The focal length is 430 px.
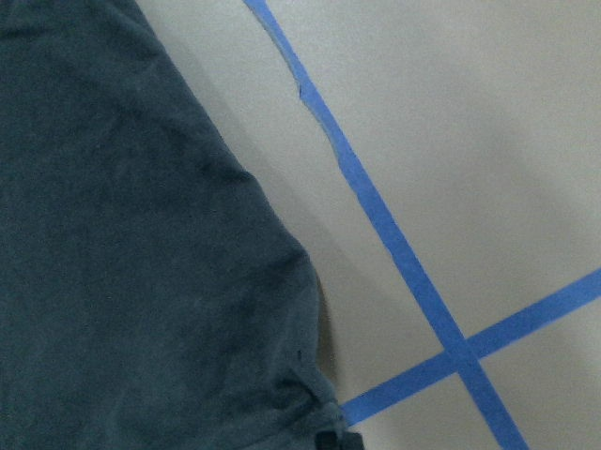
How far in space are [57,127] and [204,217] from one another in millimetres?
102

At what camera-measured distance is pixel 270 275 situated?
19.6cm

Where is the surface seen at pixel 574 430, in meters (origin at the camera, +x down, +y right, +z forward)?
(0.084, 0.110, 0.174)

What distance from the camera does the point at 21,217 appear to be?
231 mm

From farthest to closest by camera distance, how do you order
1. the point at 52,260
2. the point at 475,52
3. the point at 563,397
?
the point at 52,260, the point at 475,52, the point at 563,397

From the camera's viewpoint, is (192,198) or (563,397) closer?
(563,397)

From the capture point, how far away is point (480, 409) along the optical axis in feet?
0.593

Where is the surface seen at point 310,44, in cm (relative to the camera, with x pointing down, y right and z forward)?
(-9.0, 0.4, 21.8)

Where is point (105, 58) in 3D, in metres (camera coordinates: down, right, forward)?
(-0.089, -0.106, 0.233)

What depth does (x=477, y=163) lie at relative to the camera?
0.642 feet

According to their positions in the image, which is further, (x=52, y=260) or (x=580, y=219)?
(x=52, y=260)

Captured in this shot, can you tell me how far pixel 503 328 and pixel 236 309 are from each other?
116 millimetres

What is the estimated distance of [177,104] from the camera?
220 mm

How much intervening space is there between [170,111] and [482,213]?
0.158 m

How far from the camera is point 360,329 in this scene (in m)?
0.194

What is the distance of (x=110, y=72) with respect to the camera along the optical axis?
0.759ft

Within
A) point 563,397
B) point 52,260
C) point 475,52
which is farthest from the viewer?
point 52,260

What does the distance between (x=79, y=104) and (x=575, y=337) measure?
263 millimetres

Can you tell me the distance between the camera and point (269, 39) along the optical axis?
22.3 cm

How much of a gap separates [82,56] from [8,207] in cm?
9.1

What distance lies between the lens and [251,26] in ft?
0.740

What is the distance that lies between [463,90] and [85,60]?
19.7cm

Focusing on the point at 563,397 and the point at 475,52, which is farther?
the point at 475,52
